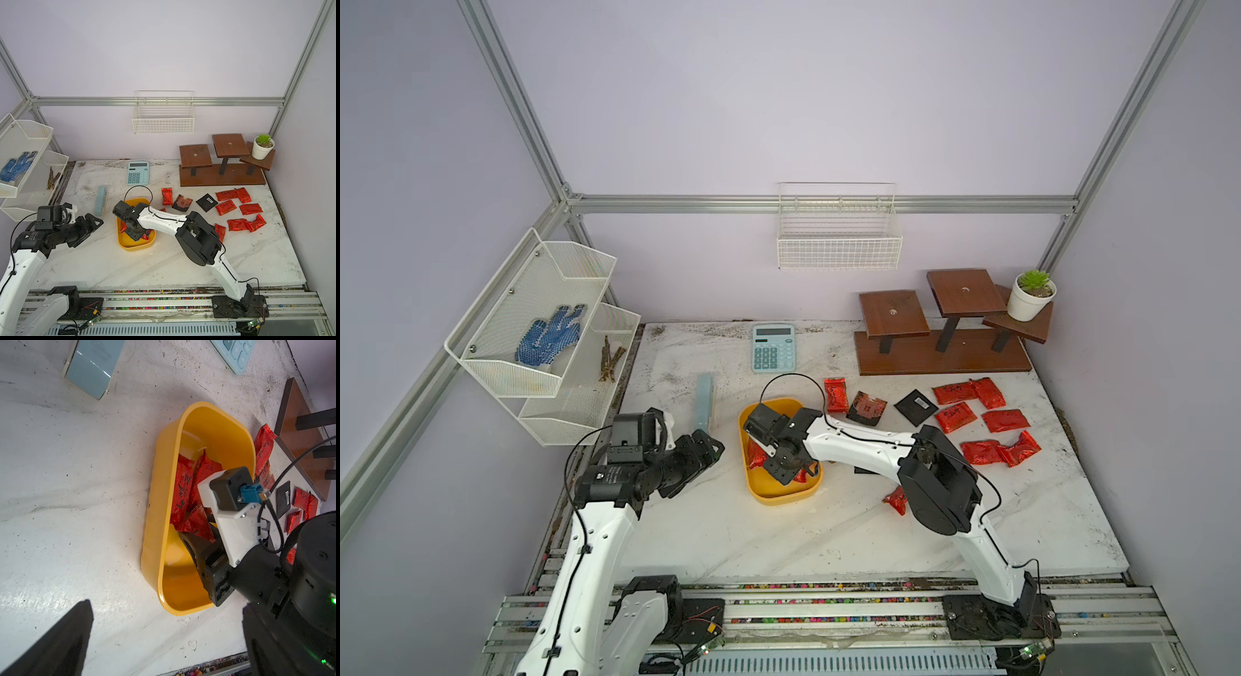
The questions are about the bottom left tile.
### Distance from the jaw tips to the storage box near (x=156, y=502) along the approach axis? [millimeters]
144

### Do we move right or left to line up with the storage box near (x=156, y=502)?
left

